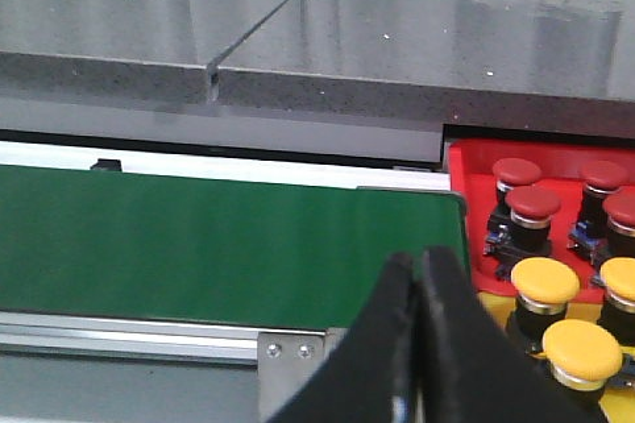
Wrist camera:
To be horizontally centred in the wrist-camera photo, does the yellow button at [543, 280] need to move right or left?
left
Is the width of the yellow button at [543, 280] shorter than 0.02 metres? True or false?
false
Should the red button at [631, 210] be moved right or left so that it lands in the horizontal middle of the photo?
left
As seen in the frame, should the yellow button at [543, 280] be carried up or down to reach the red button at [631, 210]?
up
